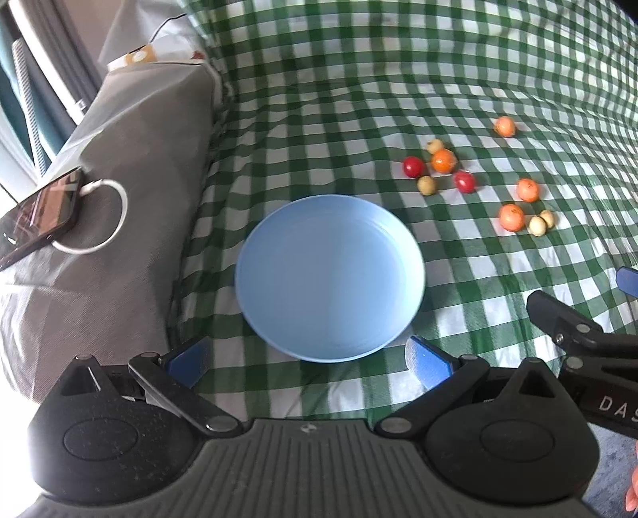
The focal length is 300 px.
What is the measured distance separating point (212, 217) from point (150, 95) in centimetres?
18.7

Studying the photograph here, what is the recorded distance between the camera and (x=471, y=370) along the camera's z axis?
8.2cm

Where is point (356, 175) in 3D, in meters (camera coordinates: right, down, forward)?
(0.062, -0.120, 0.384)

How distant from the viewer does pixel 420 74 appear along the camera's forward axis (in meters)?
0.481

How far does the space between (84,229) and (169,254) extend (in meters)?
0.100

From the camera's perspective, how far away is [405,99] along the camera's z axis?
1.520ft

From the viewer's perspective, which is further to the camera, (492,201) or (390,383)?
(492,201)

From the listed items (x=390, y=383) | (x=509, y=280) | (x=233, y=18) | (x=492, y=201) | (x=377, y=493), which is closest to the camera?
(x=377, y=493)

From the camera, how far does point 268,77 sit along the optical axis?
49.1cm

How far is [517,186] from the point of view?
34.3 cm

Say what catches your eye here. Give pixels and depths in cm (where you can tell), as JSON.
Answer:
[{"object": "grey cushion", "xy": [131, 167], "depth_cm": 25.2}, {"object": "phone", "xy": [38, 210]}, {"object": "blue plate", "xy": [330, 278], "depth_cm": 31.0}]

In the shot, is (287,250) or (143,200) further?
(287,250)

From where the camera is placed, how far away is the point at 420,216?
34.5 cm

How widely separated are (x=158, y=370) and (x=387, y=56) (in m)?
0.619

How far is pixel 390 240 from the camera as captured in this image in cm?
31.7

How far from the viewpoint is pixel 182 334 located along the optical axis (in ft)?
0.937

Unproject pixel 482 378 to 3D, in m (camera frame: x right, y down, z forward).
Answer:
(0.055, 0.036, 0.079)

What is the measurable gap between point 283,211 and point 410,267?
154 millimetres
